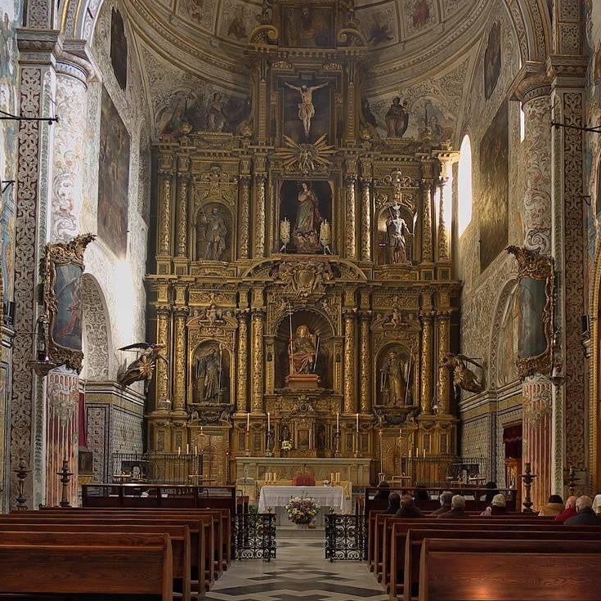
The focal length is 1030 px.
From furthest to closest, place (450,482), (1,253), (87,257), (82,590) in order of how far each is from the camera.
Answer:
(450,482) > (87,257) > (1,253) > (82,590)

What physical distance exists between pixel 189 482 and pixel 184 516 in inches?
583

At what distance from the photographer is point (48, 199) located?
18.6 meters

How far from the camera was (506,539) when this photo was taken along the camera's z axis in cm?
984

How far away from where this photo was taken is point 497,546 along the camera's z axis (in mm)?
8619

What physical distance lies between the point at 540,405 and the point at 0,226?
9894 millimetres

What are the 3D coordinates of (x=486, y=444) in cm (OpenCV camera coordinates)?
(474, 366, 2624)

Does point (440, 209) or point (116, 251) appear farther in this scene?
point (440, 209)

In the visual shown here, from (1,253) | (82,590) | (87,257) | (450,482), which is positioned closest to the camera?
(82,590)

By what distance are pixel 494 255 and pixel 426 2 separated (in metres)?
9.07

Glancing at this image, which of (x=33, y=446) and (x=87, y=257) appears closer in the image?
(x=33, y=446)

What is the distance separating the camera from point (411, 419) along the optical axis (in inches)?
1187

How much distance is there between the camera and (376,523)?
14.1m

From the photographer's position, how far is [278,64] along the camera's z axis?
104 ft

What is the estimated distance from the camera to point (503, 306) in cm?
2519

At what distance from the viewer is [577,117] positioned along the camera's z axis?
1869 cm

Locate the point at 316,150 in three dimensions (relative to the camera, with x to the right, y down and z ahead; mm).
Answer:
(498, -4558, 31329)

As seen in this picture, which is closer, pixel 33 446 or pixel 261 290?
pixel 33 446

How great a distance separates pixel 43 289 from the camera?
59.6 ft

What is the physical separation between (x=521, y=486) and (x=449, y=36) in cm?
1508

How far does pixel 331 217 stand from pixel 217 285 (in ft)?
13.5

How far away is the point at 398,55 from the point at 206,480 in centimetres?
1430

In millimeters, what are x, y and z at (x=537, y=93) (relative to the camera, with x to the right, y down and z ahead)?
(4490, -3918, 19451)
